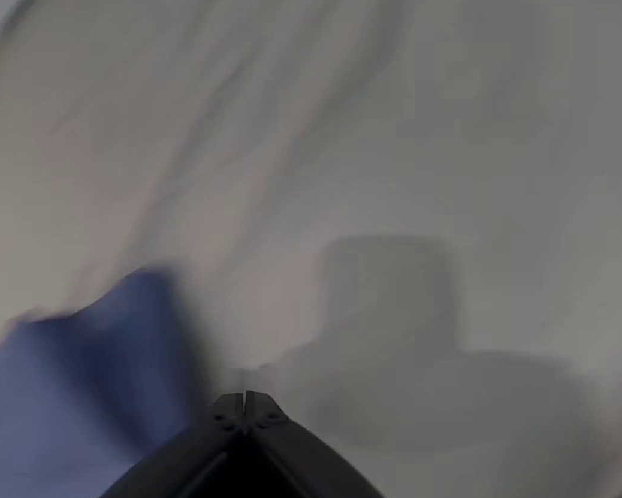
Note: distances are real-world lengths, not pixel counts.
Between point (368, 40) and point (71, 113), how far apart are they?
8.95 inches

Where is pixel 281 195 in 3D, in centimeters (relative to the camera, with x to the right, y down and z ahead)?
(-1.2, -2.3, 14.5)

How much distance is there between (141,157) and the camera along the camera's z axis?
17.2 centimetres

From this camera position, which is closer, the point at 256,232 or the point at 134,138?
the point at 256,232

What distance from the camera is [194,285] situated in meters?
0.144

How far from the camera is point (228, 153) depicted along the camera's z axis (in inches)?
6.18

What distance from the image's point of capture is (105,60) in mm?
223

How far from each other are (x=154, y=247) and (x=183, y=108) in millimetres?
85

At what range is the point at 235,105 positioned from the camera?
0.166 metres

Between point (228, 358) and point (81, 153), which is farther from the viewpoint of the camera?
point (81, 153)

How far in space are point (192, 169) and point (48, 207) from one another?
12.1 cm

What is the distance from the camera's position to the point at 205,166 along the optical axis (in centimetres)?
15.8

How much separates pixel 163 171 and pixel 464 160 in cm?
14.5

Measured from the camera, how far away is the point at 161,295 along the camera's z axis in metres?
0.143

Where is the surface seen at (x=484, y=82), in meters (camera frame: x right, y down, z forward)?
(0.085, -0.077, 0.139)

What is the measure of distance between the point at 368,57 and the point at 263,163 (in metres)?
0.078

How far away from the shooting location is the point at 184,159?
6.42 inches

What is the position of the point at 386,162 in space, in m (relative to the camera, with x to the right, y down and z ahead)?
(0.032, -0.036, 0.139)

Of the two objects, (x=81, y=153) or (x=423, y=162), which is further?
(x=81, y=153)

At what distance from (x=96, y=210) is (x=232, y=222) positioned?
3.64 inches

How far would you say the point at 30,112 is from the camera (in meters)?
0.241
